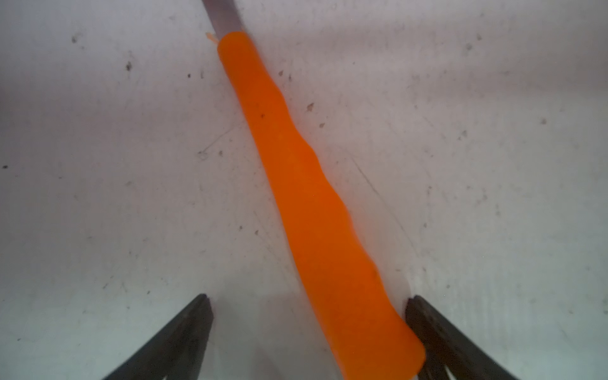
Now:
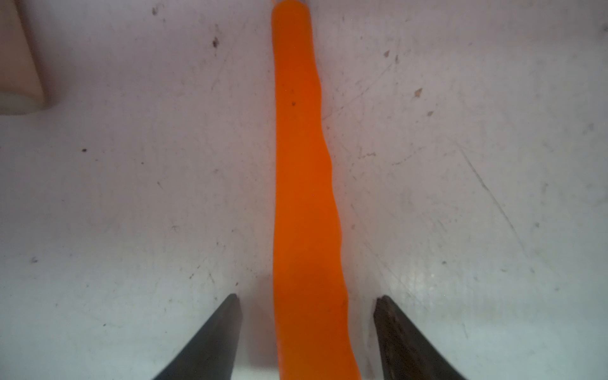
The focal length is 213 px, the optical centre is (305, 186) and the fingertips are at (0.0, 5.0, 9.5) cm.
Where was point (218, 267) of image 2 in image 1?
[131, 275]
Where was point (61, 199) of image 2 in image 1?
out of view
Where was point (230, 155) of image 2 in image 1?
[142, 168]
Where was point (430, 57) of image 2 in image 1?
[319, 75]
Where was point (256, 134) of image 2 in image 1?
[165, 147]
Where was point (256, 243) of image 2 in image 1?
[167, 251]
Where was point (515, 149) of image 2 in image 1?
[399, 156]
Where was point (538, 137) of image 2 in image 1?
[419, 144]
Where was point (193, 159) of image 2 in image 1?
[108, 172]
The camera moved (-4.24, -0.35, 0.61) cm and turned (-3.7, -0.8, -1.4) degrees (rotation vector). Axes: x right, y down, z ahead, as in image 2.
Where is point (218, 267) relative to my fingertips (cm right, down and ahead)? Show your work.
In image 1: (131, 275)
Lens distortion: small
Without the rotation = (131, 275) rotated by (3.7, 0.8, 1.4) degrees = (138, 254)
Shift in x = 138 − 218 = -80 px
Pixels from centre = 138 − 305 = -167 px
Depth = (focal length × move right − pixels from centre × move ahead) ÷ shift = (213 × (-4.24) − (-167) × 0.61) ÷ (-80) = (-903.12 − (-101.87)) ÷ (-80) = -801.25 ÷ (-80) = 10.0 cm
Right of the camera ≈ -4.1 cm
Down from the camera ≈ 3.6 cm
From the fingertips = (right, down, depth) − fingertips = (-4.1, 3.6, 10.0) − (0.0, 5.0, 9.5) = (-4.1, -1.4, 0.5) cm
Would the fingertips close on that exact spot? maybe
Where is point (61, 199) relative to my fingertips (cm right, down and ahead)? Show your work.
In image 1: out of view, so can't triangulate
Depth ≈ 10.1 cm
Right of the camera = (x − centre x) × depth ÷ focal length = (61 − 305) × 10.1 ÷ 213 = -11.6 cm
Down from the camera = (y − centre y) × depth ÷ focal length = (199 − 186) × 10.1 ÷ 213 = 0.6 cm
From the fingertips = (right, down, depth) − fingertips = (-11.6, 0.6, 10.1) − (0.0, 5.0, 9.5) = (-11.6, -4.4, 0.6) cm
Would the fingertips close on that exact spot? no
